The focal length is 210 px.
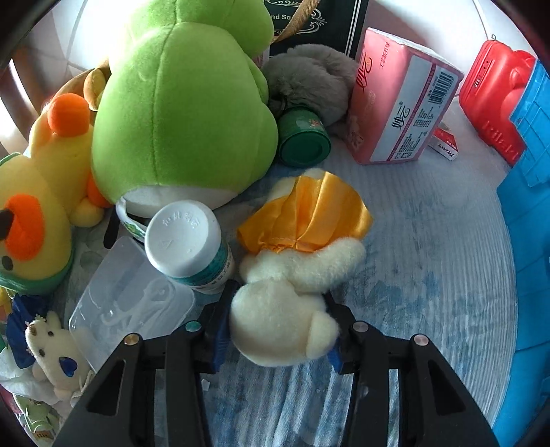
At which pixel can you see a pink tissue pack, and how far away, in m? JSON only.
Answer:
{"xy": [402, 100], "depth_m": 0.105}

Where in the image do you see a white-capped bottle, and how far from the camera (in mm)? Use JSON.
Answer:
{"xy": [189, 240], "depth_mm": 78}

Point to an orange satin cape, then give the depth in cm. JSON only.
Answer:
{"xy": [312, 215], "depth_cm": 9.4}

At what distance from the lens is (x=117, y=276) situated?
4.74 inches

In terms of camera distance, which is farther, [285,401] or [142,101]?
[285,401]

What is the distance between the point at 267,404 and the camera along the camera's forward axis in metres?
0.096

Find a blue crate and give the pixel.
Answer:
(529, 192)

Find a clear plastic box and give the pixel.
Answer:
(130, 303)

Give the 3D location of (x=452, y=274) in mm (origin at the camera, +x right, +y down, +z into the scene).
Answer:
(153, 36, 131)

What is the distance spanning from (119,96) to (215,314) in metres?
0.112

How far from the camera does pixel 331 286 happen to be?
0.092 m

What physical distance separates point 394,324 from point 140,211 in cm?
16.7

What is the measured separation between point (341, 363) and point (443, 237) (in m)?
0.156

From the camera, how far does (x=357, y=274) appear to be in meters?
0.131

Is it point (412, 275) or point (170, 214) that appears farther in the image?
point (412, 275)

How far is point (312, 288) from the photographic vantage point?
8.9cm

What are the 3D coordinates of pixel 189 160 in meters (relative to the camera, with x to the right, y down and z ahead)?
(-0.038, -0.032, 0.086)

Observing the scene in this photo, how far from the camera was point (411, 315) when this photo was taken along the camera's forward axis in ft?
0.391

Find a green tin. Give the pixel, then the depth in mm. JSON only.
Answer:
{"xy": [303, 141], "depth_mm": 141}

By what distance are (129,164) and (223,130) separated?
1.87 inches

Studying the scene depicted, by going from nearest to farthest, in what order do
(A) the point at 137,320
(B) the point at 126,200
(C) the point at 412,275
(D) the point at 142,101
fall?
(D) the point at 142,101
(B) the point at 126,200
(A) the point at 137,320
(C) the point at 412,275

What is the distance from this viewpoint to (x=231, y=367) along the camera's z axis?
0.106 metres

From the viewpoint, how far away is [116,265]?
0.402ft
